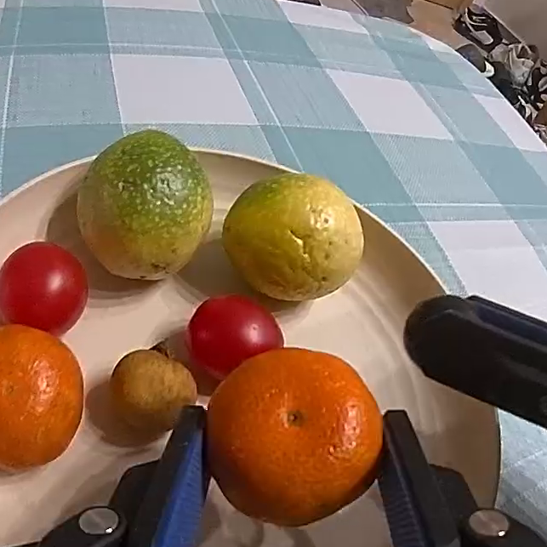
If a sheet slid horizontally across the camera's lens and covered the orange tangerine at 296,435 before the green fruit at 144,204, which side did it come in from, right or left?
Right
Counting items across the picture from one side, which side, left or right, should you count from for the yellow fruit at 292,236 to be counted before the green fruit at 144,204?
Right
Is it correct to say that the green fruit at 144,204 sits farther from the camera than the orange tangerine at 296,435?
Yes
